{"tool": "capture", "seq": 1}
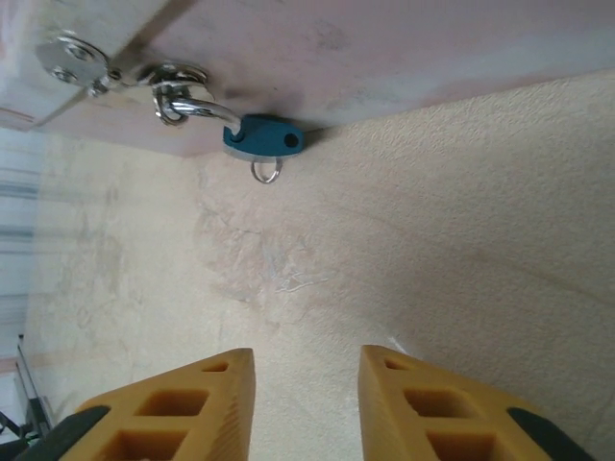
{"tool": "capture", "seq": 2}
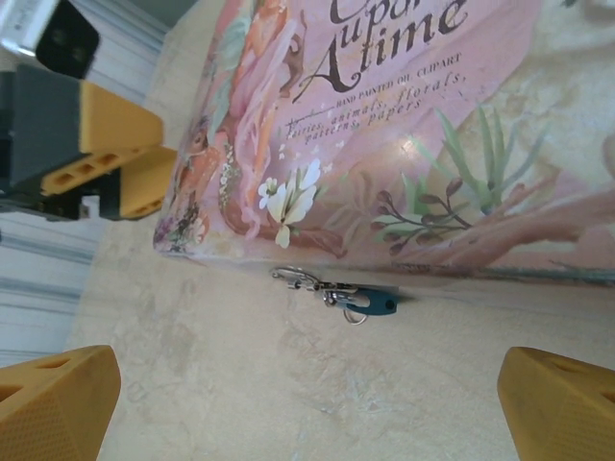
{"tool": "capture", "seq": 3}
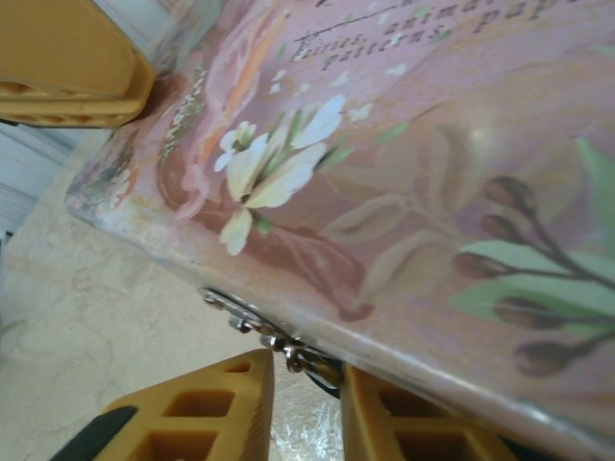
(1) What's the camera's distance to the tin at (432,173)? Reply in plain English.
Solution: It's roughly 0.048 metres from the lens.
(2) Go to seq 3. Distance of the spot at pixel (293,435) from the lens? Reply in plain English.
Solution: About 0.137 metres from the camera.
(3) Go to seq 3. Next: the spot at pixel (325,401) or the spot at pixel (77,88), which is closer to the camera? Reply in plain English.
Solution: The spot at pixel (77,88), I think.
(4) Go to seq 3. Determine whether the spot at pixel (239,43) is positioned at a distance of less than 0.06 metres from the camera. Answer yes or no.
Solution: no
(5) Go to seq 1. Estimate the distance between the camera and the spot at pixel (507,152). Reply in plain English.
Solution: Maybe 0.086 metres.
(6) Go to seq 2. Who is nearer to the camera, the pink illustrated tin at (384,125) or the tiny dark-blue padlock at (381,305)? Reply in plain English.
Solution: The pink illustrated tin is closer to the camera.
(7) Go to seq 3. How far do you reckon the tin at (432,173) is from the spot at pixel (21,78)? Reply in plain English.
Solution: approx 0.109 metres
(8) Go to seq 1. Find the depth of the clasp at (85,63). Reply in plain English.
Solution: Somewhere near 0.083 metres.
